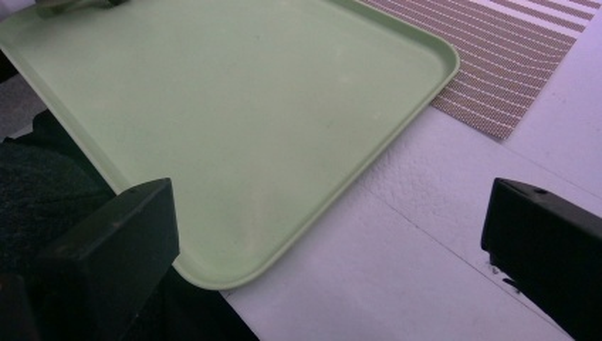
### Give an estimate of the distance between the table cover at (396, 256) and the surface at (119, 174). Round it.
Straight line: 19 cm.

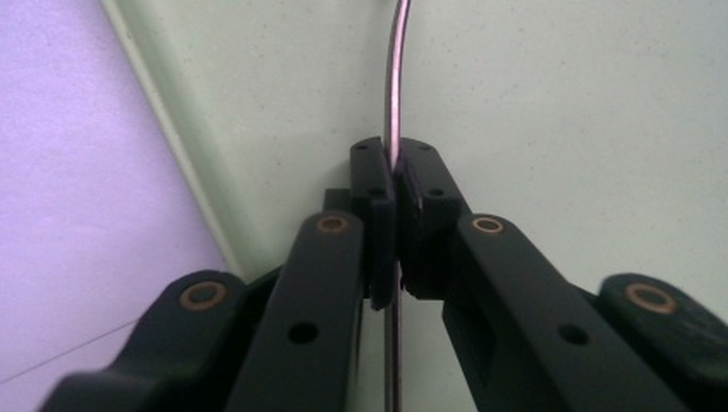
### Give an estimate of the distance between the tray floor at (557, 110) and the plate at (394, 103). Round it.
Straight line: 6 cm.

